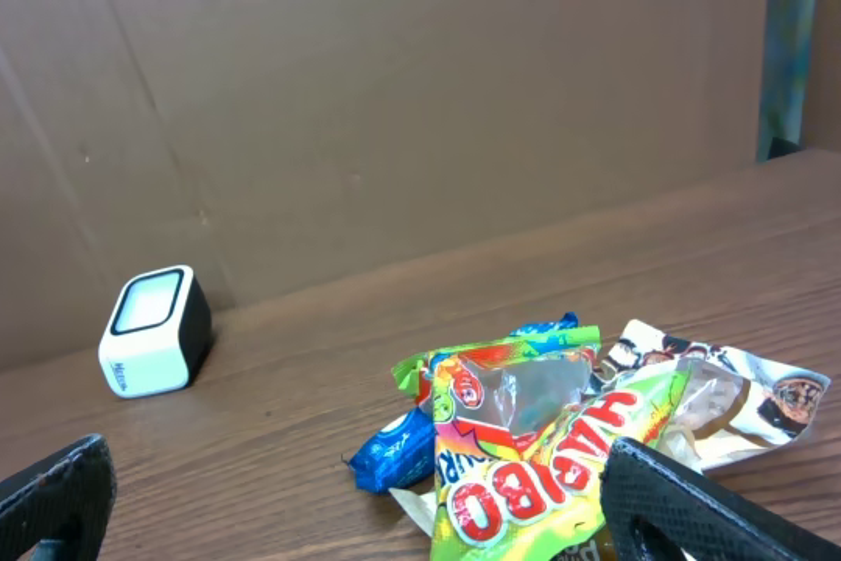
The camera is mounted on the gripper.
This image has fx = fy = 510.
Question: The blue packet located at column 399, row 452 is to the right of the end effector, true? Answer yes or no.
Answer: yes

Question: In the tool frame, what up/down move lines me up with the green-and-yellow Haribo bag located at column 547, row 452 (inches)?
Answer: 3.9 inches down

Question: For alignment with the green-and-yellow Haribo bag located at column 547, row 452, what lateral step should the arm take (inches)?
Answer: 3.5 inches to the right

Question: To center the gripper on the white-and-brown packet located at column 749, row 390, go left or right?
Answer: right

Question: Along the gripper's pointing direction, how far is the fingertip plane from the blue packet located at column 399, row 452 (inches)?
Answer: about 6.3 inches

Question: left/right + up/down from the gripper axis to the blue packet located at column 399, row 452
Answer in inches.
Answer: 1.0 inches to the right / 5.8 inches down

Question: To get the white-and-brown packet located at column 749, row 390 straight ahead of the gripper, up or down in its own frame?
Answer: down

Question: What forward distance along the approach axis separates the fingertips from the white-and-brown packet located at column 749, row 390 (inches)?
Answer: about 5.4 inches

